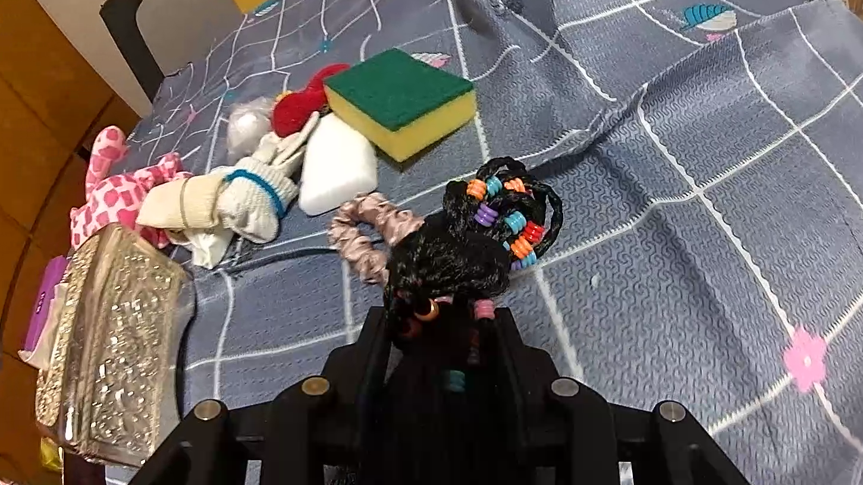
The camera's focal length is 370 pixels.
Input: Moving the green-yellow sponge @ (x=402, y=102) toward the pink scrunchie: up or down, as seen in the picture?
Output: down
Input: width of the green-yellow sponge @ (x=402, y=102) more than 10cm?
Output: no
